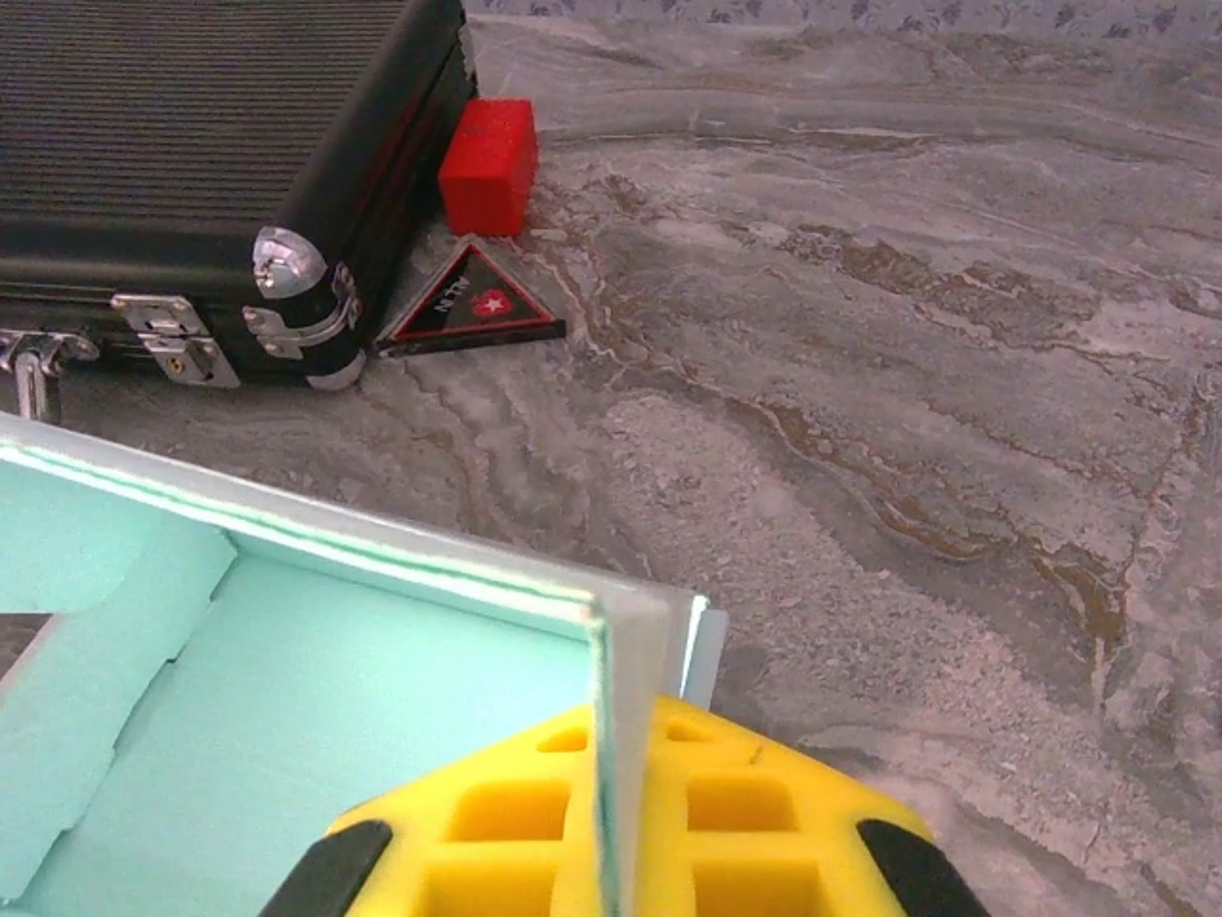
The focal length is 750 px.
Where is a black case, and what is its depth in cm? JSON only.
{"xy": [218, 163], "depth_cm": 24.6}
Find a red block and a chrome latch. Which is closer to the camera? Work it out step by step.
Red block: pixel (489, 167), depth ~ 30.1 cm
Chrome latch: pixel (167, 323), depth ~ 23.6 cm
Depths: 23.6 < 30.1
Closer: chrome latch
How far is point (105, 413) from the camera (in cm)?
27.1
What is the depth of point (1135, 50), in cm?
39.4
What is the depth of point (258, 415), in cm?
26.6
